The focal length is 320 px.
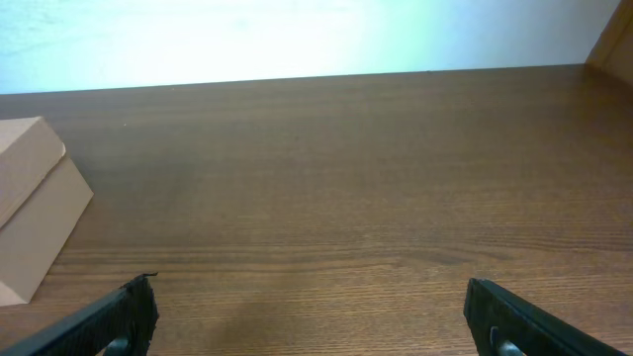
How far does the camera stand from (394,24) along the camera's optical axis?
1.810ft

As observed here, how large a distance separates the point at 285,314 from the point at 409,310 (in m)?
0.096

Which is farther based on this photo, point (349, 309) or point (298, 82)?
point (298, 82)

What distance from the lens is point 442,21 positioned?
21.75 inches

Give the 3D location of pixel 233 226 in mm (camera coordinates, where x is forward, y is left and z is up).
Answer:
(318, 79, -50)

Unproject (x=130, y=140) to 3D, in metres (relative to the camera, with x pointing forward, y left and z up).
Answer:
(0.448, 0.258, 0.050)

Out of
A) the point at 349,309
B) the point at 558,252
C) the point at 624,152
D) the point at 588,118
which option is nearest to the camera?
the point at 349,309

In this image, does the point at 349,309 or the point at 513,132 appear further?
the point at 513,132

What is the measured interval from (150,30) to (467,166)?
537 mm

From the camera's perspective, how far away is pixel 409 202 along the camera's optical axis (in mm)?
337

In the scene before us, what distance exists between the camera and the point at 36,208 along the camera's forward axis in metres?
0.276

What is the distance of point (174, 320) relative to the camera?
245 mm

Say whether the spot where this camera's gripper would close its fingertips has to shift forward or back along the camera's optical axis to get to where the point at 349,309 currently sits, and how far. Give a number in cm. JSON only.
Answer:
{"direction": "forward", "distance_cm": 15.4}

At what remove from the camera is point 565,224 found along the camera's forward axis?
0.307 meters

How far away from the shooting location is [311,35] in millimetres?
556

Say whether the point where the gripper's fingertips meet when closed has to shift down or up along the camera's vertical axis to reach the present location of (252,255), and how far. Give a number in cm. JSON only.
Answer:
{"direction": "down", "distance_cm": 3.7}

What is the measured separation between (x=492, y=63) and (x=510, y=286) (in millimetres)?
494

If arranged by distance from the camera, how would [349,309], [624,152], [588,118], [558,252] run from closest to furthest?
1. [349,309]
2. [558,252]
3. [624,152]
4. [588,118]

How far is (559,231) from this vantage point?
301 mm

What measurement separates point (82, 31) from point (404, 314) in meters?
0.642

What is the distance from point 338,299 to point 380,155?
202 millimetres

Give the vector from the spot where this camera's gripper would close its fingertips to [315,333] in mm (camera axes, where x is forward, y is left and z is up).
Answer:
(140, -1, -80)

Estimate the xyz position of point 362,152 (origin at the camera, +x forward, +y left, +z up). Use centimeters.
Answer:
(40.7, -6.2, 3.0)

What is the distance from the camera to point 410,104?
1.658 ft

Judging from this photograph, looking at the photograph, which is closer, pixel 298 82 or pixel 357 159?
pixel 357 159

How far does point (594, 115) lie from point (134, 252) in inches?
24.51

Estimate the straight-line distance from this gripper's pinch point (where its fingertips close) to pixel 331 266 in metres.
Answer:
0.190
